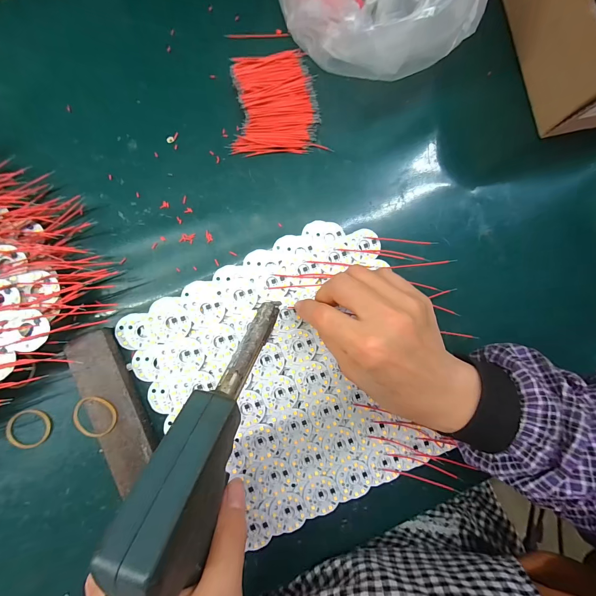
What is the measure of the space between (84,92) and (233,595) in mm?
396

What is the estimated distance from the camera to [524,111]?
31.1 centimetres

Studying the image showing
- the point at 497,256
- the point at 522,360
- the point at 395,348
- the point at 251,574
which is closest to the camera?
the point at 395,348

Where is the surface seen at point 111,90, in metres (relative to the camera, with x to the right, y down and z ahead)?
(-0.171, -0.190, 0.276)

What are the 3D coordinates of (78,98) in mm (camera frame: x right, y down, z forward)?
(-199, -181, 274)

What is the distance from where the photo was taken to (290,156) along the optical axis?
0.289m

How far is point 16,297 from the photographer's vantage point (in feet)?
0.743

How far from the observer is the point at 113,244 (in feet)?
0.878

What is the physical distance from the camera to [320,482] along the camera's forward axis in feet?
0.851

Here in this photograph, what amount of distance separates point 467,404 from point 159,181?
311 mm

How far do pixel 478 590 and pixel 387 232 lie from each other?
0.880ft

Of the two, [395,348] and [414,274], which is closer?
[395,348]

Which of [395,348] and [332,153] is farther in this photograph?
[332,153]

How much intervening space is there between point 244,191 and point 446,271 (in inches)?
8.22

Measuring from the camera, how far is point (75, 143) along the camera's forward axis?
272mm

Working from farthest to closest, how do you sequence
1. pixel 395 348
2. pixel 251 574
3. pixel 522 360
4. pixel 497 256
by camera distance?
pixel 497 256, pixel 251 574, pixel 522 360, pixel 395 348

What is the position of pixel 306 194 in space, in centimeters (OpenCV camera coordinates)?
(0.8, -10.0, 29.0)

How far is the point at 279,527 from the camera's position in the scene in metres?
0.252

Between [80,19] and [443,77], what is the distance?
1.159ft

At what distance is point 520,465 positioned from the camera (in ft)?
0.681

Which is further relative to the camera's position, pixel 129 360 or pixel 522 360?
pixel 129 360

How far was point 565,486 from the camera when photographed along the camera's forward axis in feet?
0.645

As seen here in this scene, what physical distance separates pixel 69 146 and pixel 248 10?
0.212 meters
